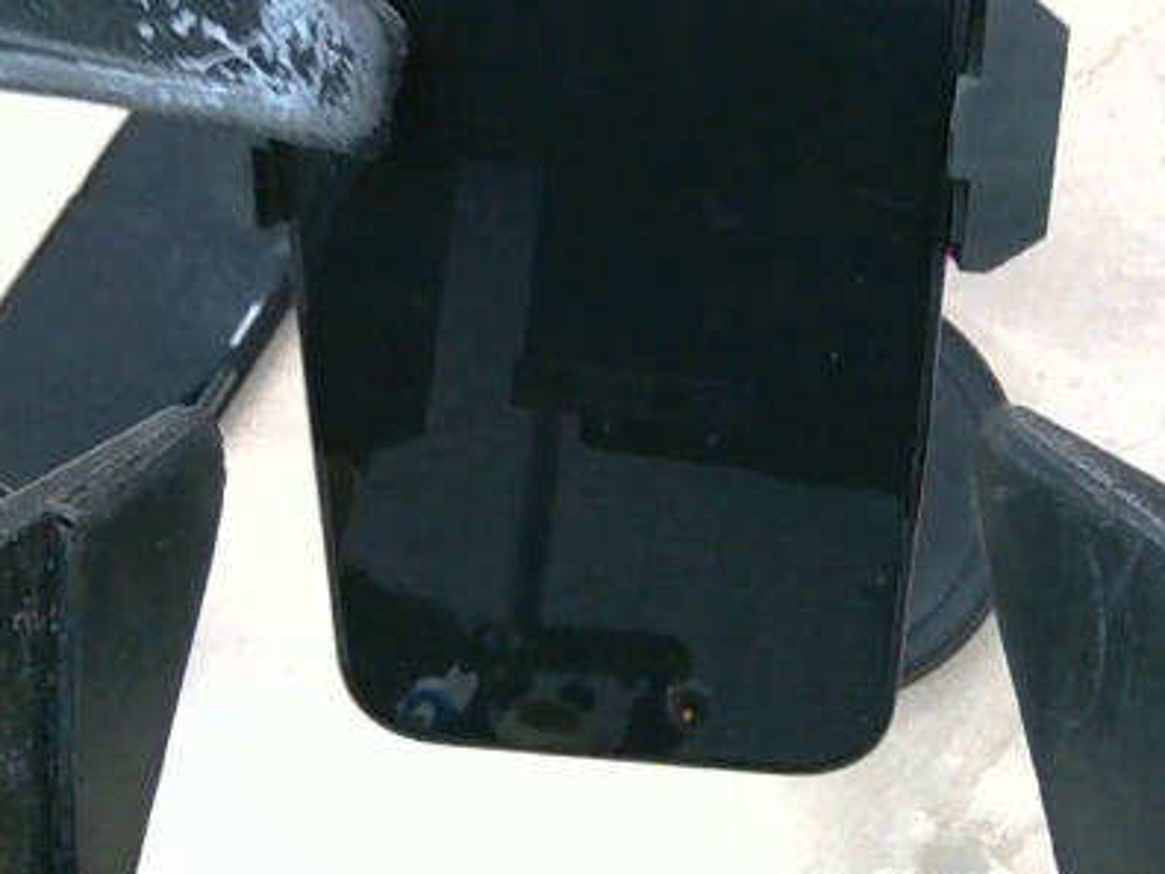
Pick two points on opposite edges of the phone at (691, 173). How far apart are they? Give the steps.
Actual span ≈ 6.1 cm
Endpoints: (325, 173), (945, 173)
Span in pixels = 945 - 325 = 620 px
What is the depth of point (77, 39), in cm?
12.0
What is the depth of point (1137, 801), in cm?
10.5
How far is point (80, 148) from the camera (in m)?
0.390
